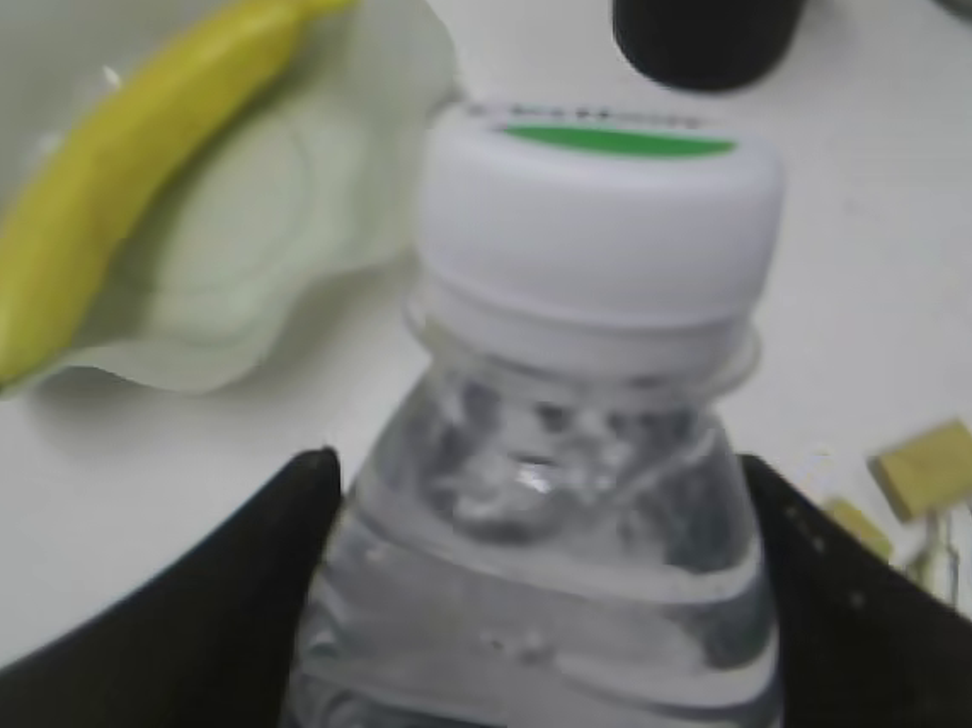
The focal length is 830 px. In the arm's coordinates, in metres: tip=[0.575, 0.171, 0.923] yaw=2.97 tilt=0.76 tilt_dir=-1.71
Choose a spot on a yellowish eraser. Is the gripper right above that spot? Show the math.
Yellowish eraser: at (937, 472)
Going straight down, the gripper lands at: (531, 589)
Gap right in the picture ≈ 0.127 m
Gap up in the picture ≈ 0.035 m
Picture right, in the arm's axes = (cos(yaw), sin(yaw)) = (cos(2.97), sin(2.97)) = (-0.985, 0.171)
Picture up, in the arm's axes = (-sin(yaw), cos(yaw)) = (-0.171, -0.985)
Move = gap right × picture right + gap up × picture up = 0.127 × (-0.985, 0.171) + 0.035 × (-0.171, -0.985) = (-0.131, -0.013) m
Goal = tip + move = (0.575, 0.171) + (-0.131, -0.013) = (0.444, 0.158) m
Distance to move = √((-0.131)² + (-0.013)²) = 0.132 m
Lined up (within 0.02 m)? 0.132 ≥ 0.02, so no
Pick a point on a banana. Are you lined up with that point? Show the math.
Banana: at (40, 273)
Going straight down, the gripper lands at: (531, 589)
Gap right in the picture ≈ -0.154 m
Gap up in the picture ≈ 0.092 m
Picture right, in the arm's axes = (cos(yaw), sin(yaw)) = (cos(2.97), sin(2.97)) = (-0.985, 0.171)
Picture up, in the arm's axes = (-sin(yaw), cos(yaw)) = (-0.171, -0.985)
Move = gap right × picture right + gap up × picture up = -0.154 × (-0.985, 0.171) + 0.092 × (-0.171, -0.985) = (0.136, -0.117) m
Goal = tip + move = (0.575, 0.171) + (0.136, -0.117) = (0.711, 0.054) m
Distance to move = √(0.136² + (-0.117)²) = 0.179 m
Lined up (within 0.02 m)? 0.179 ≥ 0.02, so no
